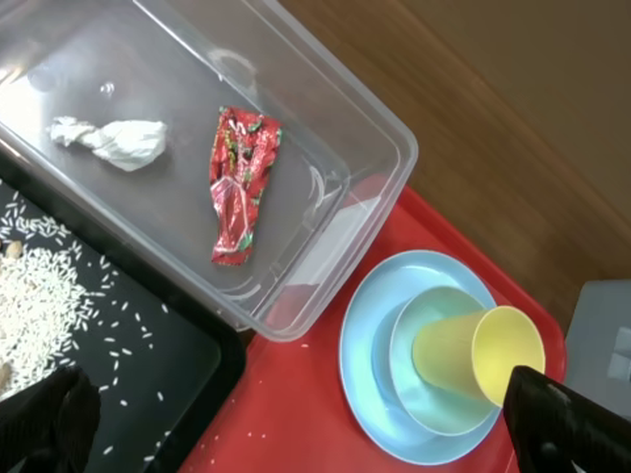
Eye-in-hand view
(1) Next, the distance between the red wrapper @ [246, 142] and the red tray @ [284, 428].
Solution: 0.235 meters
(2) The red tray @ [284, 428] — depth?
Solution: 0.336 meters
(3) For my lab report, what is the width of the red wrapper?
Solution: 0.043 meters
(4) What depth does the camera see the red wrapper at?
Solution: 0.362 meters
(5) What's the distance from my viewpoint to the black tray @ [191, 367]?
Solution: 0.319 meters
